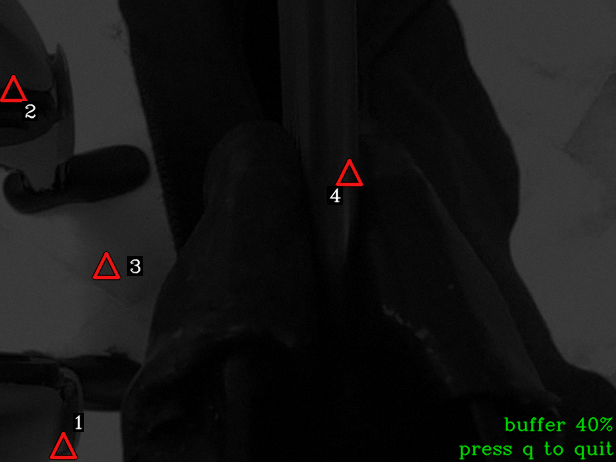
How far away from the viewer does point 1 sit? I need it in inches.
17.0 inches

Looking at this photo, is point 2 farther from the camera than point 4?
yes

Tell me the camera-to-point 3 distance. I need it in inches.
30.2 inches

